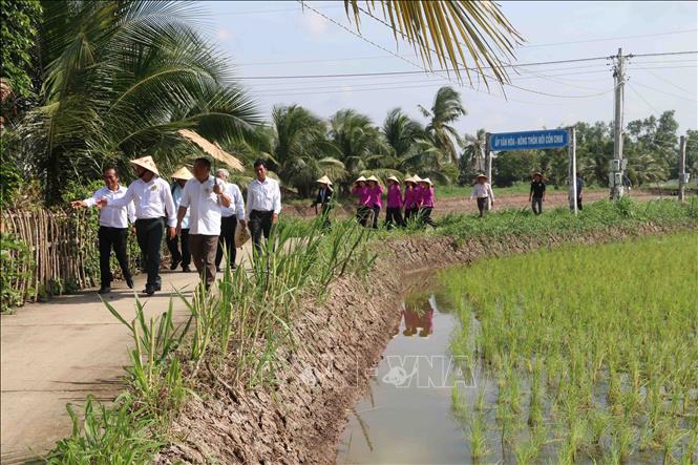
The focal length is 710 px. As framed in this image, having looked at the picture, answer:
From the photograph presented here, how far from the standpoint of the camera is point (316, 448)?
4434 mm

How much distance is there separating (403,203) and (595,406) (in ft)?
35.6

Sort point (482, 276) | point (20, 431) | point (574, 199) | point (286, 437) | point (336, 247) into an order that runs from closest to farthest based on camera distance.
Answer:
point (20, 431), point (286, 437), point (336, 247), point (482, 276), point (574, 199)

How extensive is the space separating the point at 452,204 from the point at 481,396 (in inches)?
1031

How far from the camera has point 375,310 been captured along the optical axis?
8.13 m

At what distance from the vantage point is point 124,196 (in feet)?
23.5

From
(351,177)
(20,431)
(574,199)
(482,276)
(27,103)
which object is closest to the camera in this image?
(20,431)

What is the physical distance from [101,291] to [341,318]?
2630mm

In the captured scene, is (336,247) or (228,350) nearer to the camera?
(228,350)

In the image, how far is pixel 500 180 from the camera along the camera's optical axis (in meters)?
53.4

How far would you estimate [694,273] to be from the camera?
10.4 meters

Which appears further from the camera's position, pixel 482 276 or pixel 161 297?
pixel 482 276

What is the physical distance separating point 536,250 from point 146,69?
9535mm

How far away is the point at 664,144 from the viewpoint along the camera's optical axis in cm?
7419

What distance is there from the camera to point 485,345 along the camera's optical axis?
6.68m

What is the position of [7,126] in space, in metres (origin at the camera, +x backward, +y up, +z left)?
(-7.75, 1.15, 3.71)

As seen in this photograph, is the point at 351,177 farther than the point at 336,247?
Yes

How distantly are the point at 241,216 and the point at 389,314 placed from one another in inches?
86.7

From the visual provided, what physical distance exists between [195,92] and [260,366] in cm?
629

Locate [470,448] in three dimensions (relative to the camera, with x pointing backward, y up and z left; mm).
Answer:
(-4449, -1350, -760)

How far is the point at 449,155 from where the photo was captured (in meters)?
32.0

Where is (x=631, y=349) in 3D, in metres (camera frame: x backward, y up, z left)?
(-6.08, -0.99, -2.41)

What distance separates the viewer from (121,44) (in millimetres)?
9258
